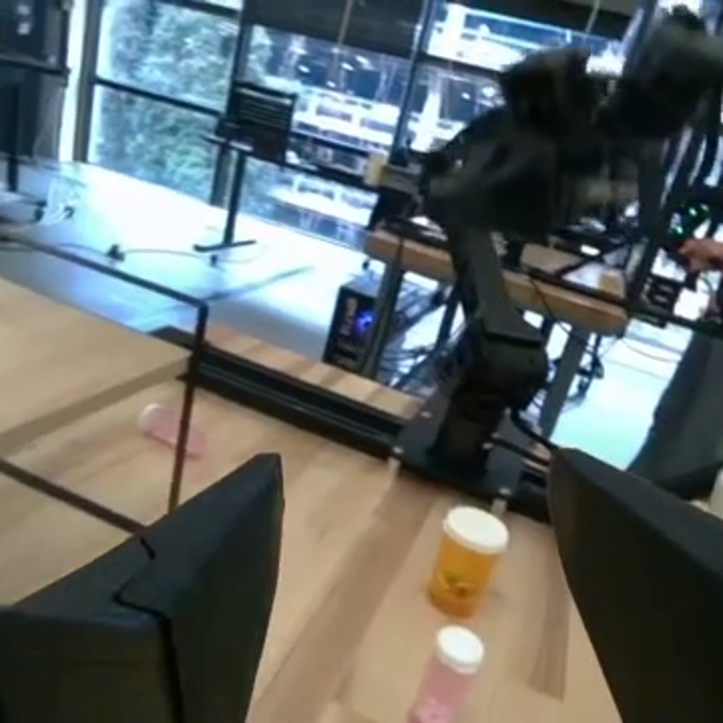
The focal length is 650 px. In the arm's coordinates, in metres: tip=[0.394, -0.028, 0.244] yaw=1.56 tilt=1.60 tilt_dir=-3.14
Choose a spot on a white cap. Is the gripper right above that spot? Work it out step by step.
White cap: at (472, 525)
Spot straight below the gripper: below the image
Error right in the image ≈ 0.122 m
Error up in the image ≈ 0.303 m
Image right, in the arm's axes = (cos(yaw), sin(yaw)) = (cos(1.56), sin(1.56)) = (0.011, 1.000)
Image up, in the arm's axes = (-sin(yaw), cos(yaw)) = (-1.000, 0.011)
Move = error right × image right + error up × image up = 0.122 × (0.011, 1.000) + 0.303 × (-1.000, 0.011) = (-0.302, 0.125) m
Target = tip + move = (0.394, -0.028) + (-0.302, 0.125) = (0.092, 0.097) m
Length of the move = √((-0.302)² + 0.125²) = 0.327 m
Lined up (within 0.02 m)? 0.327 ≥ 0.02, so no
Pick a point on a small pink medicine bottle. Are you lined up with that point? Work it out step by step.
Small pink medicine bottle: at (458, 645)
Spot straight below the gripper: below the image
Error right in the image ≈ 0.097 m
Error up in the image ≈ 0.188 m
Image right, in the arm's axes = (cos(yaw), sin(yaw)) = (cos(1.56), sin(1.56)) = (0.011, 1.000)
Image up, in the arm's axes = (-sin(yaw), cos(yaw)) = (-1.000, 0.011)
Move = error right × image right + error up × image up = 0.097 × (0.011, 1.000) + 0.188 × (-1.000, 0.011) = (-0.187, 0.099) m
Target = tip + move = (0.394, -0.028) + (-0.187, 0.099) = (0.207, 0.071) m
Length of the move = √((-0.187)² + 0.099²) = 0.212 m
Lined up (within 0.02 m)? 0.212 ≥ 0.02, so no
